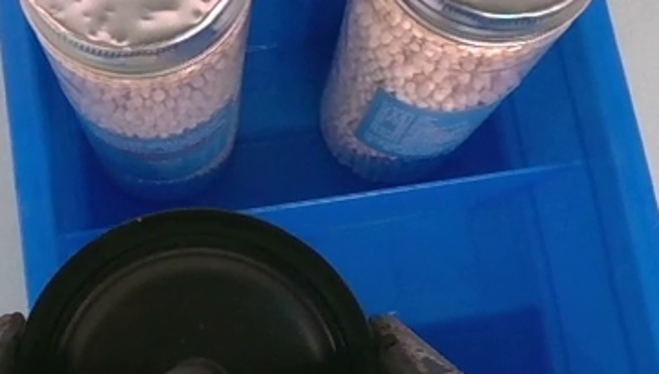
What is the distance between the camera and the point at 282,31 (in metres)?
0.331

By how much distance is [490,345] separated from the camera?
1.070 ft

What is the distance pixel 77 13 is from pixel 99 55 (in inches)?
0.41

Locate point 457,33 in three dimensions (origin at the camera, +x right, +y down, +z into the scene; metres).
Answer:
(0.030, -0.037, 0.202)

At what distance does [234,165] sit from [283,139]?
2.4 centimetres

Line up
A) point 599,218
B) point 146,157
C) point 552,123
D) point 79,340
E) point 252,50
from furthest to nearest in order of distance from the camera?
point 252,50 → point 552,123 → point 599,218 → point 146,157 → point 79,340

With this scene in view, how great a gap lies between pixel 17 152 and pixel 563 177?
191 mm

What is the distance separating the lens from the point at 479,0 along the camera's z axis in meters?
0.193

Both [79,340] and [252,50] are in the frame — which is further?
[252,50]

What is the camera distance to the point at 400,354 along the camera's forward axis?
0.123 m

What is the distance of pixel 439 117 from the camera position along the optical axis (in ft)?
0.832

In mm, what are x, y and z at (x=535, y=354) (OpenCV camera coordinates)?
(81, 68, 327)

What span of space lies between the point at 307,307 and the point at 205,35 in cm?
8.2

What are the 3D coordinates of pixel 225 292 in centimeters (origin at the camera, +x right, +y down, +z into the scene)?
(-1.7, 1.7, 12.7)

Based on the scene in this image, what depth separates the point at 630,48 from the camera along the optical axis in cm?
37.3

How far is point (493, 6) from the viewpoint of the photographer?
7.60 inches

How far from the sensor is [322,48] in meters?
0.346

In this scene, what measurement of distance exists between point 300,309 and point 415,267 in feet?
0.672

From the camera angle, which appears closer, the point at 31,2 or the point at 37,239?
the point at 31,2

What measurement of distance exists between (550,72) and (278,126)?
0.352 feet

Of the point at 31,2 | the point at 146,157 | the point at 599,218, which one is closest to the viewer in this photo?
the point at 31,2

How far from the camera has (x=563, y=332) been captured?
320 mm

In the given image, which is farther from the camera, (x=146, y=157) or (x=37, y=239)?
(x=146, y=157)
